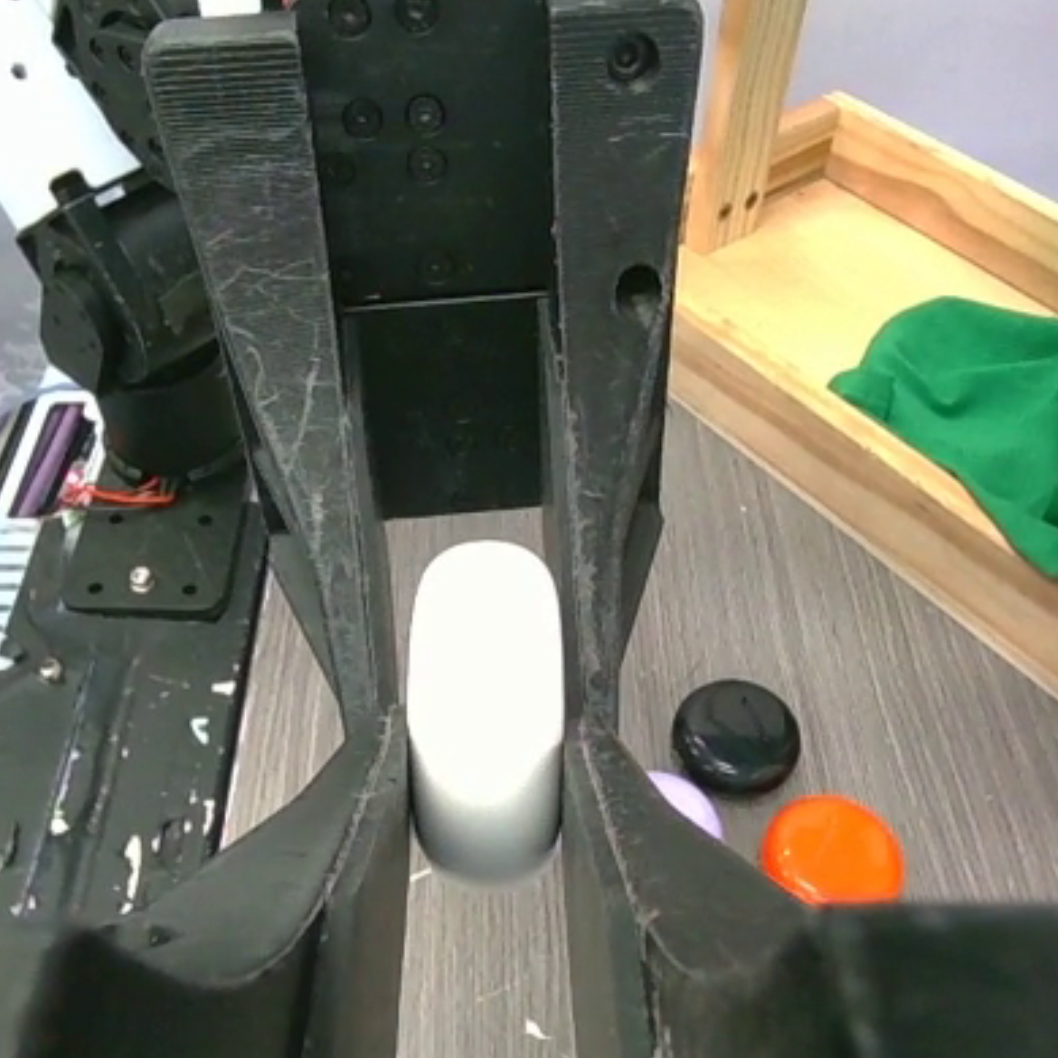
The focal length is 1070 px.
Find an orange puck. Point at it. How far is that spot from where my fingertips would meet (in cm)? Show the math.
Where the fingertips would meet: at (488, 739), depth ≈ 14.9 cm
Orange puck: at (828, 850), depth ≈ 37.2 cm
Forward = object depth − fingertip depth = 37.2 − 14.9 = 22.3 cm
Right of the fingertips ≈ 11.6 cm
Down from the fingertips ≈ 6.6 cm
Straight-line distance = √(forward² + right² + down²) = √(22.3² + 11.6² + 6.6²) = 26.0 cm
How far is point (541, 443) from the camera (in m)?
0.21
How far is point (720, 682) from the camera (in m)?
0.42
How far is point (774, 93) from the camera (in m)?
0.56
